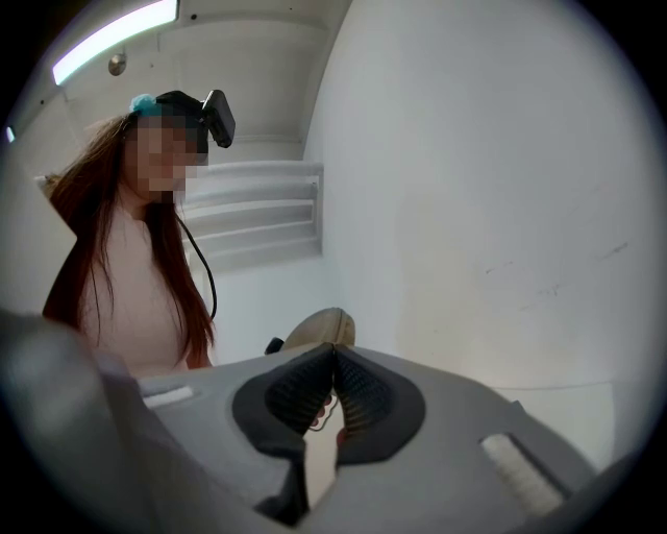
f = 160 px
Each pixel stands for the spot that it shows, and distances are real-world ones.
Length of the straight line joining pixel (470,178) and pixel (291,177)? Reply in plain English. Looks like 1.154 m.
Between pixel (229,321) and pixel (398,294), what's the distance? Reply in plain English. Around 1.076 m, point to point.
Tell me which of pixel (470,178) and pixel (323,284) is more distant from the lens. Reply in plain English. Pixel (323,284) is deeper.
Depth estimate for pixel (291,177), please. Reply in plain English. The depth is 1.101 m.
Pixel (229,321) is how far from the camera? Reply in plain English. 0.942 m from the camera.
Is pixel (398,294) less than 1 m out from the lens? Yes.
